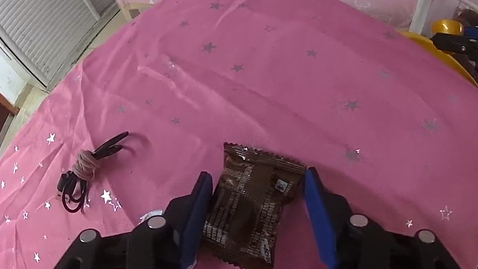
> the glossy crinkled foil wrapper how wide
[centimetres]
3 centimeters
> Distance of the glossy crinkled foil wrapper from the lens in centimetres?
11 centimeters
